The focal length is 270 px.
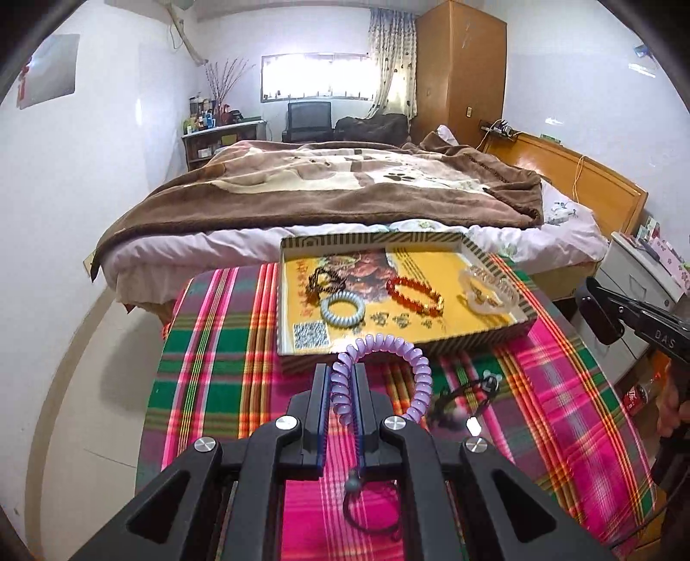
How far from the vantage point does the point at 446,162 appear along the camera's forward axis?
4.742 ft

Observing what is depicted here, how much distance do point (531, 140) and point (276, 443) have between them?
2.15 metres

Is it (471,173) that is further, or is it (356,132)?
(356,132)

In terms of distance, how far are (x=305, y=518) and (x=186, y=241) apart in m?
0.60

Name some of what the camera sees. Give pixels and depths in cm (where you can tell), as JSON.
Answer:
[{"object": "yellow tray", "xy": [496, 334], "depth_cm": 27.6}, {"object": "lilac coil bracelet", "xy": [417, 366]}, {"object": "plaid-covered counter", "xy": [206, 371], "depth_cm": 25.4}]

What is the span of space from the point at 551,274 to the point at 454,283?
66.5 cm

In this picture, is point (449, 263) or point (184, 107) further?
point (184, 107)

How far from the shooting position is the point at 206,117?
1.77 meters

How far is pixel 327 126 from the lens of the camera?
218.0 centimetres

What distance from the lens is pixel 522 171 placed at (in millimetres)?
1065

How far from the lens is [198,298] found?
0.34 meters

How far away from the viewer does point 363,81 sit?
2008mm

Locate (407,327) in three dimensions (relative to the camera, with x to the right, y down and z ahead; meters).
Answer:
(0.078, 0.030, 0.308)

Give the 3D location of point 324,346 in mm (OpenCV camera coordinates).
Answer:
(-18, 48, 286)

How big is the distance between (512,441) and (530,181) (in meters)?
1.34

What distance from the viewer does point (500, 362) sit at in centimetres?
27.1

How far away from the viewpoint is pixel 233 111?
192.6cm

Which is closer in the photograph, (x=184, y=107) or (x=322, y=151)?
(x=322, y=151)
